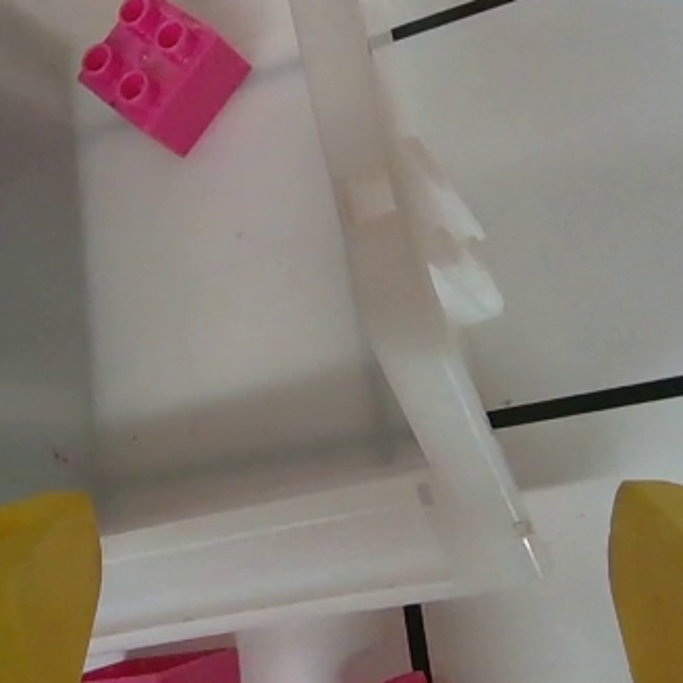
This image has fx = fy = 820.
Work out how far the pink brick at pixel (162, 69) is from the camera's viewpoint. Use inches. Approx. 8.4 inches.
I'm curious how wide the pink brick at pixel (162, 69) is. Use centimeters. Approx. 3.6 centimeters.
